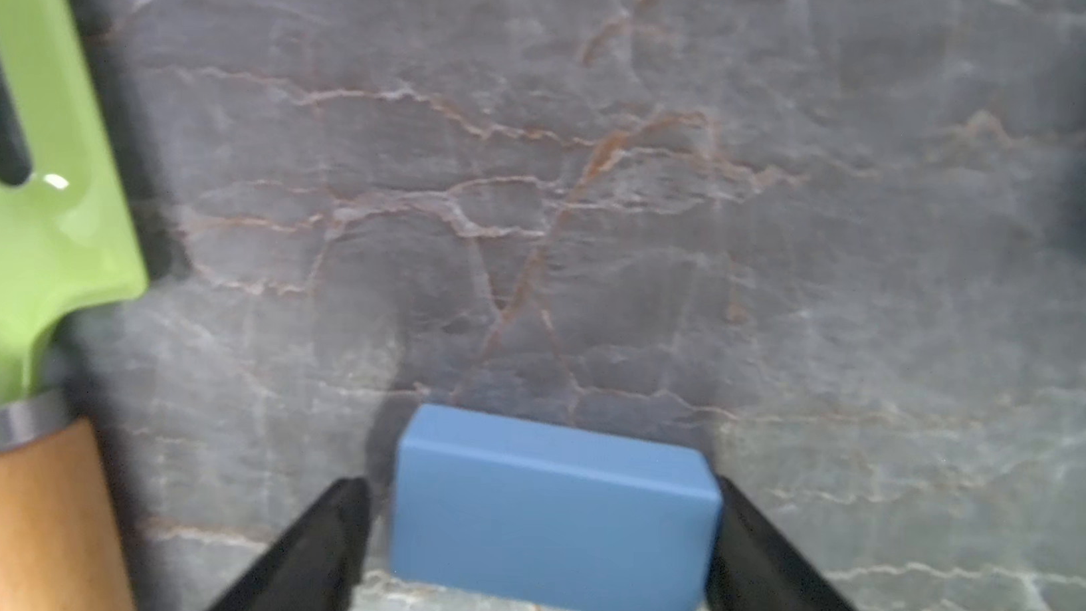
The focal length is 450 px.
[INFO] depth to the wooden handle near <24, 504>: 8.2 cm
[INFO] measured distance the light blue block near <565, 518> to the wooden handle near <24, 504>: 9.9 cm
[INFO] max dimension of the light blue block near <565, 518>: 5.9 cm
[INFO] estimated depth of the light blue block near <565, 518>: 8.3 cm
